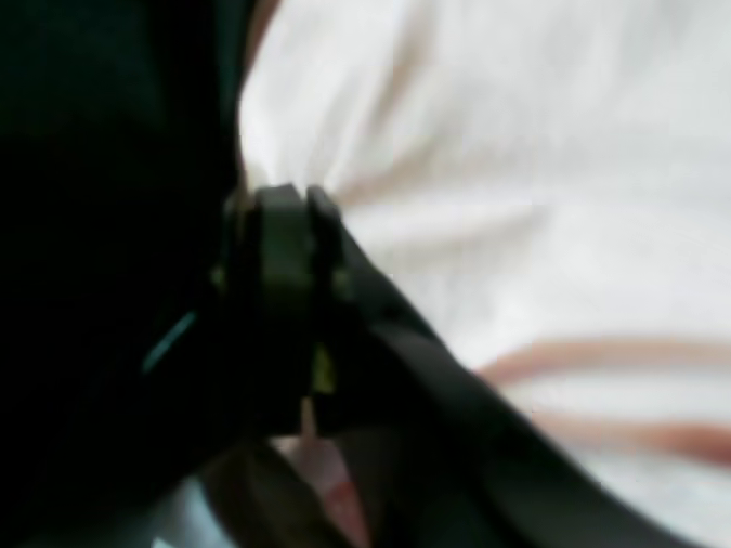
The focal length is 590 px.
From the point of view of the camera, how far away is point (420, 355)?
75 millimetres

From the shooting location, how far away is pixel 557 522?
55 mm

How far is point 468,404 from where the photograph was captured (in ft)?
0.223

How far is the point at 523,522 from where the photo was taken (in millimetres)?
55

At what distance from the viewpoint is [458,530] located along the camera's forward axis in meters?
0.062

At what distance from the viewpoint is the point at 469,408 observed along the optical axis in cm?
6.8
